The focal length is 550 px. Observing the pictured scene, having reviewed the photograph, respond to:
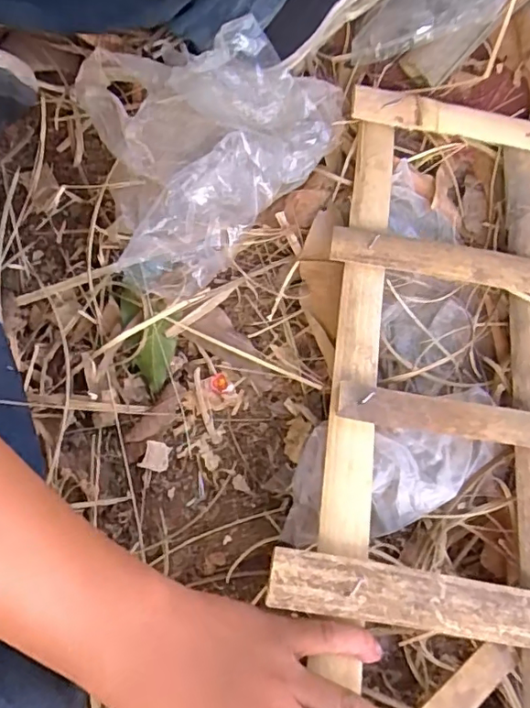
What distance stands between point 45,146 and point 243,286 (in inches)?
8.87

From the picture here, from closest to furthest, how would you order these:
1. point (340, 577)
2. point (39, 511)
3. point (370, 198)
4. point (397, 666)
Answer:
point (39, 511) < point (340, 577) < point (397, 666) < point (370, 198)

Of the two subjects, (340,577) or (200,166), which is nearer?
(340,577)

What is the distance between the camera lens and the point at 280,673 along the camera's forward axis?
11.66 inches

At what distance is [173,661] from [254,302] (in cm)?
25.4

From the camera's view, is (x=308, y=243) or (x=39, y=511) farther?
(x=308, y=243)

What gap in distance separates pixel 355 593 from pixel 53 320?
0.986 feet

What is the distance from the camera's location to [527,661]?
0.34 meters

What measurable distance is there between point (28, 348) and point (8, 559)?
221 millimetres

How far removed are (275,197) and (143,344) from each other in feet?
0.54

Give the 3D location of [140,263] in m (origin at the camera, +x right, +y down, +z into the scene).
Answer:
(-0.096, -0.071, 0.422)

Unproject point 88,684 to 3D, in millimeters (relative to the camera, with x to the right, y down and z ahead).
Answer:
(-81, 151, 266)

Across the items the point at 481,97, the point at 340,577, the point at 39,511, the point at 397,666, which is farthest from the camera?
the point at 481,97

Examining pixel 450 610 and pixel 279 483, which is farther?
pixel 279 483

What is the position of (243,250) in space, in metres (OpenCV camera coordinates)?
(-0.017, -0.085, 0.442)

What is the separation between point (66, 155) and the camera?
47.9 centimetres

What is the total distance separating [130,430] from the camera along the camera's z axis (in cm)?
40.0

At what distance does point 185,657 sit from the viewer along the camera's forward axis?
10.85 inches

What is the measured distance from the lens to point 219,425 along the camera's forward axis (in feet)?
1.36

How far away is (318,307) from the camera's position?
16.35 inches

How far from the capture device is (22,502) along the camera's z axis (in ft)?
0.81

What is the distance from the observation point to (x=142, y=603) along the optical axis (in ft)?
0.89

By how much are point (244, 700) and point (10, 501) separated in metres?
0.15
